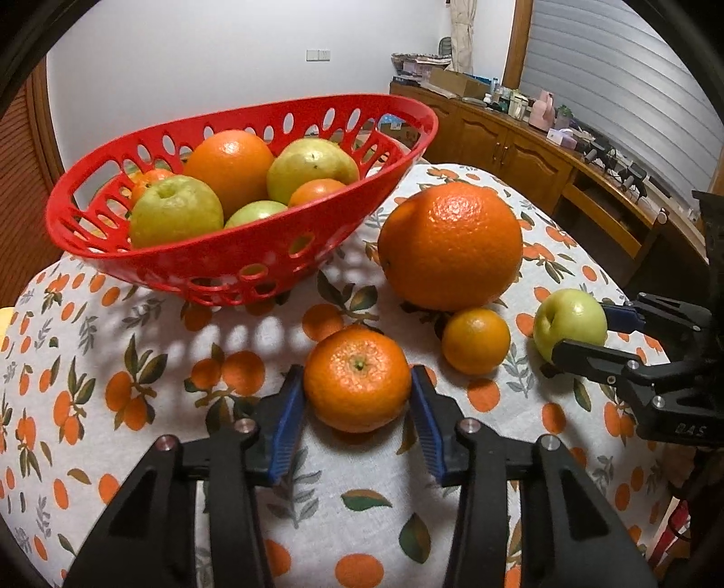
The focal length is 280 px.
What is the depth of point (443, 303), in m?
0.136
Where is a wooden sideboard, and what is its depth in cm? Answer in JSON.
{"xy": [521, 154], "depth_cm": 102.2}
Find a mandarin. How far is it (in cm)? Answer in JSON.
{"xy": [358, 380], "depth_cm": 10.0}
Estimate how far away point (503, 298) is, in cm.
18.3
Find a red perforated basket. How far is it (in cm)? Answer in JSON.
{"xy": [245, 253], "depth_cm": 8.3}
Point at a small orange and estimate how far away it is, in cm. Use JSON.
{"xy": [475, 342], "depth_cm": 12.4}
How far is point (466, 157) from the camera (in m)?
1.347
